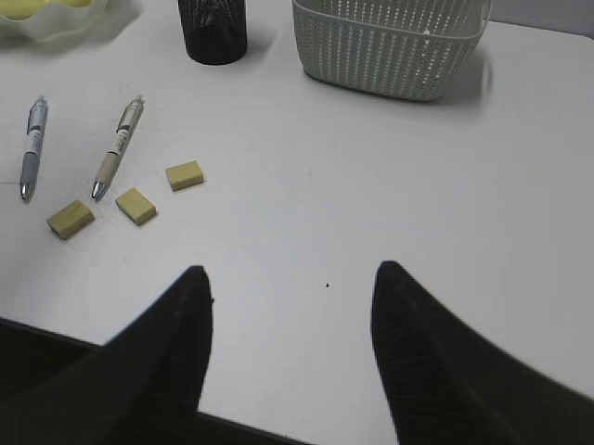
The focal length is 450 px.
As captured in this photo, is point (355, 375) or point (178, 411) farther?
point (355, 375)

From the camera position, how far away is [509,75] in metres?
0.543

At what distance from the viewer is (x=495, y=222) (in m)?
0.407

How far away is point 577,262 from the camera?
0.383 meters

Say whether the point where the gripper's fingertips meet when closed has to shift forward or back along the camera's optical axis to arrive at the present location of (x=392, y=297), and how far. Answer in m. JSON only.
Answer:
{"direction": "back", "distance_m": 0.019}

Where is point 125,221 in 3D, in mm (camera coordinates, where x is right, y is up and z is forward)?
(-151, -14, 398)

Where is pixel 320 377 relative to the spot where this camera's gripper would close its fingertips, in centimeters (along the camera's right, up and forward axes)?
(1.6, -9.5, 19.9)

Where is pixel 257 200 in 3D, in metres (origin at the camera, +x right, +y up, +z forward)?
(-0.038, 0.004, 0.415)

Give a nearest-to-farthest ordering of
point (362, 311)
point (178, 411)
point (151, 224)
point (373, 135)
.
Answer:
point (178, 411) < point (362, 311) < point (151, 224) < point (373, 135)

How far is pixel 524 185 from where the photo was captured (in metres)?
0.435

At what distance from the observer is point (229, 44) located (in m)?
0.528

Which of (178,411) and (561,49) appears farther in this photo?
(561,49)

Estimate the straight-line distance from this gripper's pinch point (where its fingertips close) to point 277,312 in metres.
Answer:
0.235

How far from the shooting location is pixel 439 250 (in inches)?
15.24

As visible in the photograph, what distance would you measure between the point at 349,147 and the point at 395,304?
371mm

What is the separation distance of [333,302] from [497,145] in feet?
0.823

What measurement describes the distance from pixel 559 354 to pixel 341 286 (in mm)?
164

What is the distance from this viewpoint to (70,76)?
0.516 m

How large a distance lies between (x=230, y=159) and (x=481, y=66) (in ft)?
1.081

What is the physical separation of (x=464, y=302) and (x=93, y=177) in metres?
0.344

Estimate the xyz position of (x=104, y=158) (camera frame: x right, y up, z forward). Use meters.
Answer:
(-0.184, 0.044, 0.433)

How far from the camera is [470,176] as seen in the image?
0.441 m

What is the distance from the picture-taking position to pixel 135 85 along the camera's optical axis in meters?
0.510

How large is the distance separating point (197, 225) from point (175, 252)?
1.21 inches

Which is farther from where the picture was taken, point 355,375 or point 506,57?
point 506,57

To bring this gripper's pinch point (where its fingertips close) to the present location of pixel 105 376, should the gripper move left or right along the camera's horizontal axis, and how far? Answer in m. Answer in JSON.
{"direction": "left", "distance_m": 0.029}

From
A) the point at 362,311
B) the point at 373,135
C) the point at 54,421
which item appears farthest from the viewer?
the point at 373,135
